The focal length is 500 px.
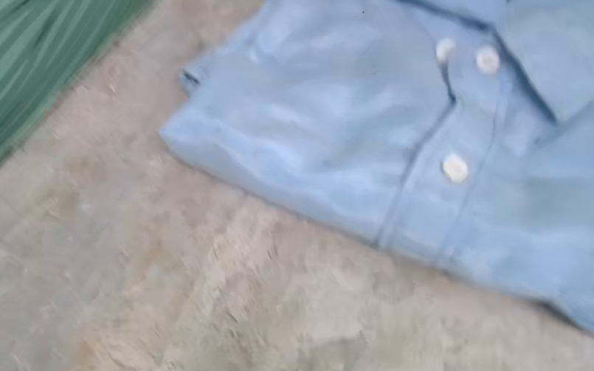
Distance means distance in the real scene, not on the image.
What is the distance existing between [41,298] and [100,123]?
0.113 m

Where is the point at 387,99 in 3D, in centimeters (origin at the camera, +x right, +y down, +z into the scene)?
(4.3, -3.8, 26.7)

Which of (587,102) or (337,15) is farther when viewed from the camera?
(337,15)

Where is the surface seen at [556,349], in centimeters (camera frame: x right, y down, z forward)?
(10.6, 6.5, 21.6)

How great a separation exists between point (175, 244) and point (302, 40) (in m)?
0.139

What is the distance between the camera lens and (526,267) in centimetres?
21.0

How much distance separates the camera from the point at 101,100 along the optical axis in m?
0.292

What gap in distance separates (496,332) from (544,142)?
8.9 cm

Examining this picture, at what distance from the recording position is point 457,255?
0.215 m

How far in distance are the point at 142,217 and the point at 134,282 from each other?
0.122 feet

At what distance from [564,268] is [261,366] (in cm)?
12.3

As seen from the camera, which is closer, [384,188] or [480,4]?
[384,188]

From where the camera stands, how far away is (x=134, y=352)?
18.6 centimetres

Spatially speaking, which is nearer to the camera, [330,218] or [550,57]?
[330,218]

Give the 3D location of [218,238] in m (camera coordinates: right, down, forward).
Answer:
(-0.038, 0.025, 0.233)

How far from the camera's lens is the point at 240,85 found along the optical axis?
0.260 metres

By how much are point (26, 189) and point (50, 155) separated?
24mm

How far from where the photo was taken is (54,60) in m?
0.354

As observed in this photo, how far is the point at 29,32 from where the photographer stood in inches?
12.76

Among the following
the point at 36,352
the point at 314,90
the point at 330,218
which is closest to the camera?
the point at 36,352

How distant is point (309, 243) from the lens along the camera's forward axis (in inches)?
9.39

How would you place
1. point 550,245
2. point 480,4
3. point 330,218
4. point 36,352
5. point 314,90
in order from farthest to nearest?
point 480,4 > point 314,90 > point 330,218 > point 550,245 > point 36,352

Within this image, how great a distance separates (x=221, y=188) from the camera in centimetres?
25.7
